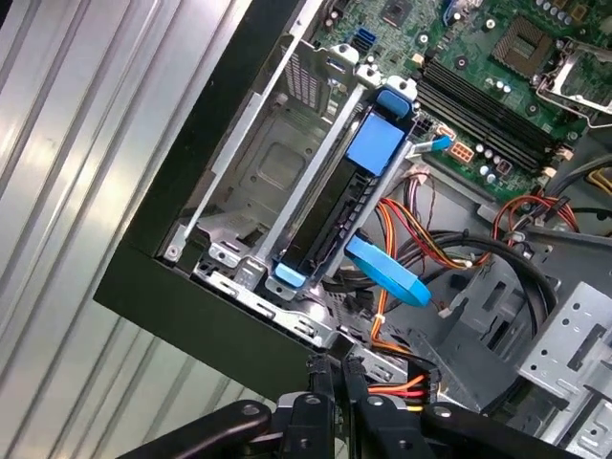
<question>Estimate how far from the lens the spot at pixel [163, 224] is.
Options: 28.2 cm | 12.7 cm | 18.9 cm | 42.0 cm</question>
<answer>18.9 cm</answer>
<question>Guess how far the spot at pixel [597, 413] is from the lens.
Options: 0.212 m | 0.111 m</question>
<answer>0.212 m</answer>
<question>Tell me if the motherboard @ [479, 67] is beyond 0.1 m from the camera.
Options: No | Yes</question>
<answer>Yes</answer>
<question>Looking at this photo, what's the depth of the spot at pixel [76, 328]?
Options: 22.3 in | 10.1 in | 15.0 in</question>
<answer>15.0 in</answer>
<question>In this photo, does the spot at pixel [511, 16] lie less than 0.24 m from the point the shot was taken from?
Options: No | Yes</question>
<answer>No</answer>
